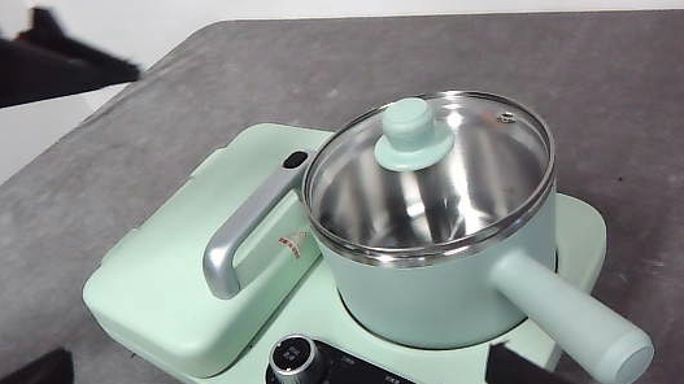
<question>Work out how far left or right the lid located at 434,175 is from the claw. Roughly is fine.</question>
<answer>Around 0.09 m to the right.</answer>
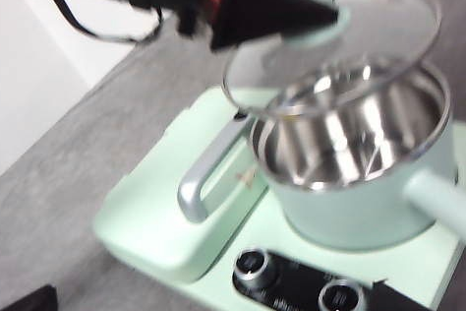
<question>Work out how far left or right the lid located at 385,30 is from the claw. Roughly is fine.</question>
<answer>Around 0.12 m to the right.</answer>
